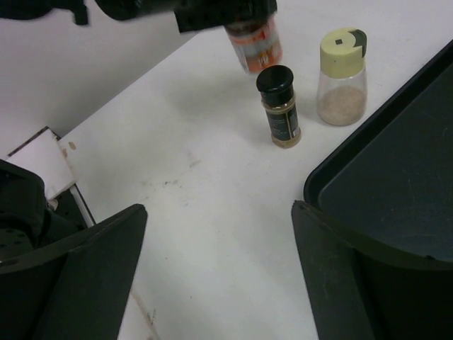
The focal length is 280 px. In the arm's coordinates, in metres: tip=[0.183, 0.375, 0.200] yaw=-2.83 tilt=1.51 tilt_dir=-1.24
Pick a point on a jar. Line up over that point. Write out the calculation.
Jar: pixel (253, 38)
Going straight down, the gripper lands at: (275, 288)
Gap right in the image ≈ 0.025 m (measured in the arm's xy plane; from this camera angle, the point appears left of the landing spot)
Gap up in the image ≈ 0.238 m
Image right, in the arm's axes = (cos(yaw), sin(yaw)) = (cos(-2.83), sin(-2.83)) = (-0.952, -0.307)
Image up, in the arm's axes = (-sin(yaw), cos(yaw)) = (0.307, -0.952)
Move = gap right × image right + gap up × image up = 0.025 × (-0.952, -0.307) + 0.238 × (0.307, -0.952) = (0.049, -0.234) m
Target = tip + move = (0.183, 0.375) + (0.049, -0.234) = (0.232, 0.141) m
Distance to move = √(0.049² + (-0.234)²) = 0.239 m
Lined up to begin with (within 0.02 m)? 0.239 ≥ 0.02, so no
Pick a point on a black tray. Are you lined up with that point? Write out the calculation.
Black tray: pixel (384, 183)
Going straight down, the gripper lands at: (275, 288)
Gap right in the image ≈ 0.136 m
Gap up in the image ≈ 0.098 m
Image right, in the arm's axes = (cos(yaw), sin(yaw)) = (cos(-2.83), sin(-2.83)) = (-0.952, -0.307)
Image up, in the arm's axes = (-sin(yaw), cos(yaw)) = (0.307, -0.952)
Move = gap right × image right + gap up × image up = 0.136 × (-0.952, -0.307) + 0.098 × (0.307, -0.952) = (-0.099, -0.135) m
Target = tip + move = (0.183, 0.375) + (-0.099, -0.135) = (0.084, 0.240) m
Distance to move = √((-0.099)² + (-0.135)²) = 0.167 m
Lined up (within 0.02 m)? 0.167 ≥ 0.02, so no
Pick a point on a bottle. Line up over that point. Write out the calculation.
Bottle: pixel (342, 88)
Going straight down, the gripper lands at: (275, 288)
Gap right in the image ≈ 0.112 m
Gap up in the image ≈ 0.195 m
Image right, in the arm's axes = (cos(yaw), sin(yaw)) = (cos(-2.83), sin(-2.83)) = (-0.952, -0.307)
Image up, in the arm's axes = (-sin(yaw), cos(yaw)) = (0.307, -0.952)
Move = gap right × image right + gap up × image up = 0.112 × (-0.952, -0.307) + 0.195 × (0.307, -0.952) = (-0.047, -0.220) m
Target = tip + move = (0.183, 0.375) + (-0.047, -0.220) = (0.136, 0.155) m
Distance to move = √((-0.047)² + (-0.220)²) = 0.225 m
Lined up to begin with (within 0.02 m)? 0.225 ≥ 0.02, so no
